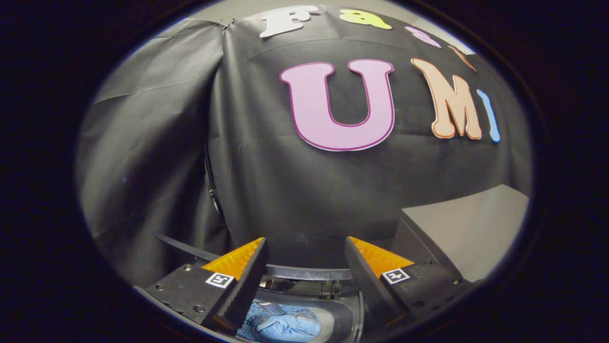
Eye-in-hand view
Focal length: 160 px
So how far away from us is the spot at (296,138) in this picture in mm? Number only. 328
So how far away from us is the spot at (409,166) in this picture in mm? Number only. 305
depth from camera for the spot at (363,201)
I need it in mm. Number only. 329
